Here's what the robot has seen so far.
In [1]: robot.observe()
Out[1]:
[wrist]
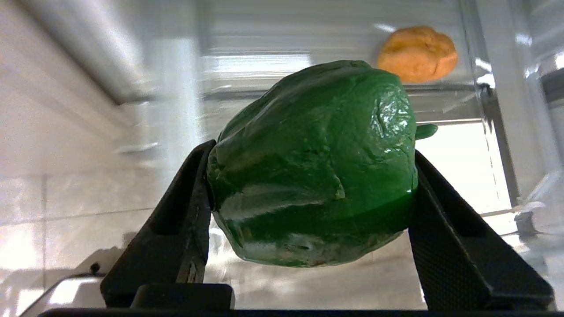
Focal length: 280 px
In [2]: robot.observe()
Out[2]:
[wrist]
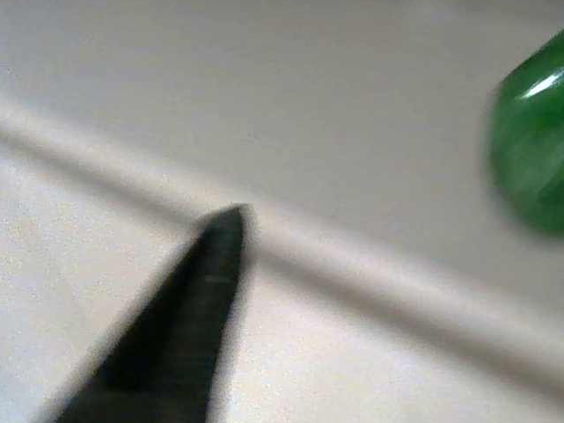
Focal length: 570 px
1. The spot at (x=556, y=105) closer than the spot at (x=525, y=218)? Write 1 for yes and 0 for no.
1
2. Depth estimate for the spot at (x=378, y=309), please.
22.9 centimeters
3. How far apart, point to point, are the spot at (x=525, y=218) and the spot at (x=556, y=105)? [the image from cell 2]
5.1 centimeters
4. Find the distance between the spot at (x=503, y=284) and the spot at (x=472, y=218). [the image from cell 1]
2.2 centimeters
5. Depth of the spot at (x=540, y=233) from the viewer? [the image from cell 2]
21.2 centimeters
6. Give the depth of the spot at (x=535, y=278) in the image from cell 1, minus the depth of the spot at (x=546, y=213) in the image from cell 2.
-13.5 centimeters
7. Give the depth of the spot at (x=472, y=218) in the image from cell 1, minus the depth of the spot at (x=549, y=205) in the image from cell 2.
-11.6 centimeters
